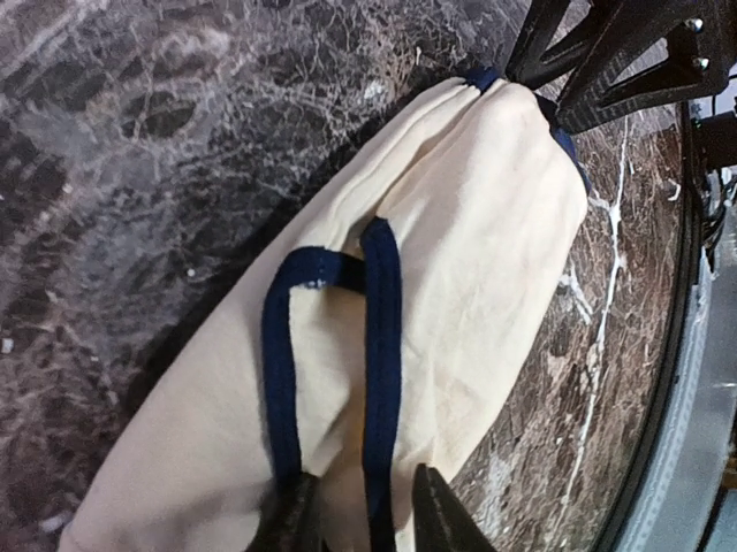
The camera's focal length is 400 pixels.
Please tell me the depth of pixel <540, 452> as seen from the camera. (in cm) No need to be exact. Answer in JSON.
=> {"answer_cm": 15}
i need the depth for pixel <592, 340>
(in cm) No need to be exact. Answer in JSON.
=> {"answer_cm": 17}
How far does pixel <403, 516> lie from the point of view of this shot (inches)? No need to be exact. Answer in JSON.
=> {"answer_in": 3}
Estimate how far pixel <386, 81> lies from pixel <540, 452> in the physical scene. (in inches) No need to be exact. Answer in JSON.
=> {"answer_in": 6}
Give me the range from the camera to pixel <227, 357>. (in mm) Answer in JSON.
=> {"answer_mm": 81}
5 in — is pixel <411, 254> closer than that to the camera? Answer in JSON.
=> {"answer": true}
